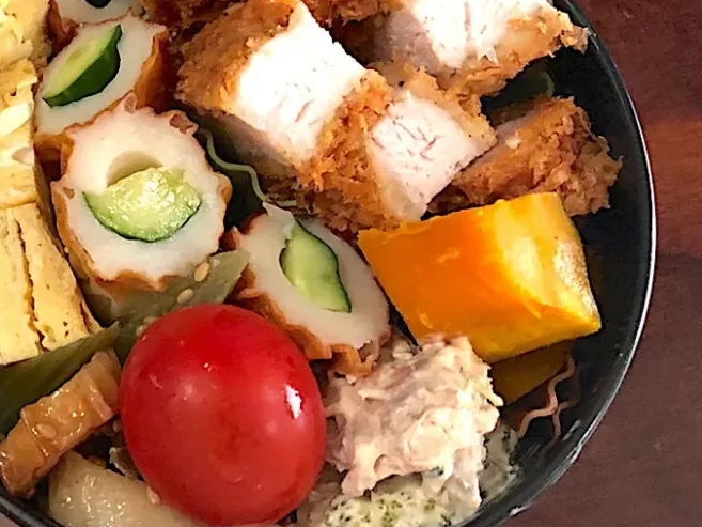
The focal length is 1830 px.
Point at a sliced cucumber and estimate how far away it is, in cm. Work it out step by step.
Position in the image: (145, 204)
Endpoints: (91, 211), (200, 199)
Size in the image = √((200 - 91)² + (211 - 199)²) = 110 px
Real size ≈ 1.6 cm
Depth = focal length × real size / size in the image = 1830 × 1.6 / 110 = 26.6 cm
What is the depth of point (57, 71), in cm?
27.3
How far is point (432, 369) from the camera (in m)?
0.253
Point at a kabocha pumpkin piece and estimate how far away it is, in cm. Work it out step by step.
Position in the image: (489, 276)
Endpoints: (368, 261), (590, 287)
Size in the image = √((590 - 368)² + (287 - 261)²) = 224 px
Real size ≈ 3.1 cm
Depth = focal length × real size / size in the image = 1830 × 3.1 / 224 = 25.3 cm
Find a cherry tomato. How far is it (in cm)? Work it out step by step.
Position in the image: (222, 416)
Endpoints: (167, 315), (278, 518)
Size in the image = √((278 - 167)² + (518 - 315)²) = 231 px
Real size ≈ 3.1 cm
Depth = focal length × real size / size in the image = 1830 × 3.1 / 231 = 24.6 cm
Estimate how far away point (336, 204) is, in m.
0.269
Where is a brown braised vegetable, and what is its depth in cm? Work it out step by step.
Position in the image: (58, 424)
Endpoints: (2, 481), (118, 362)
Size in the image = √((118 - 2)² + (481 - 362)²) = 166 px
Real size ≈ 2.3 cm
Depth = focal length × real size / size in the image = 1830 × 2.3 / 166 = 25.4 cm
